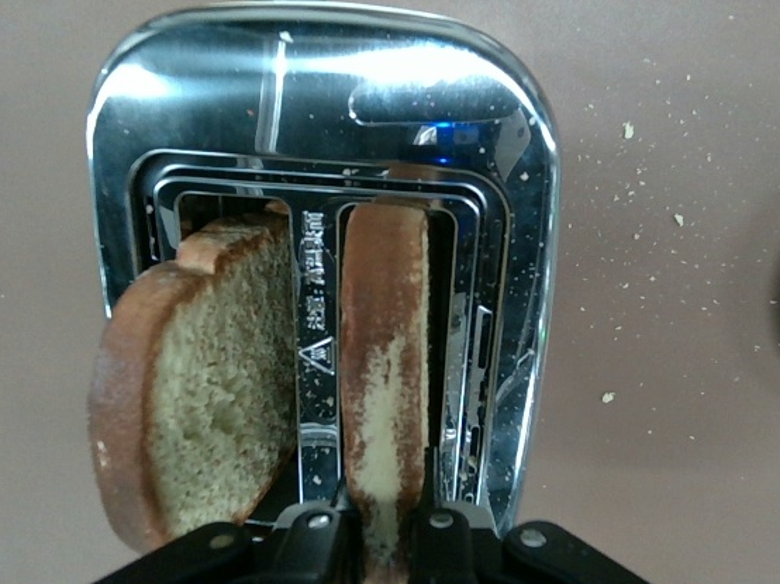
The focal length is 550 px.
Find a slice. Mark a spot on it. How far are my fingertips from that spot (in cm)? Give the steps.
Where the fingertips would meet: at (392, 478), depth ≈ 16.4 cm
Slice: at (383, 367), depth ≈ 12.4 cm
Ahead = object depth - fingertip depth = 12.4 - 16.4 = -4.0 cm
Right of the fingertips ≈ 0.1 cm
Down from the fingertips ≈ -4.0 cm
Distance = sqrt(ahead^2 + right^2 + down^2) = sqrt((-4.0)^2 + 0.1^2 + (-4.0)^2) = 5.7 cm
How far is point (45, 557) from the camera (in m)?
0.476
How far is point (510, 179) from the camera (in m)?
0.158
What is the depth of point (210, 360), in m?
0.166
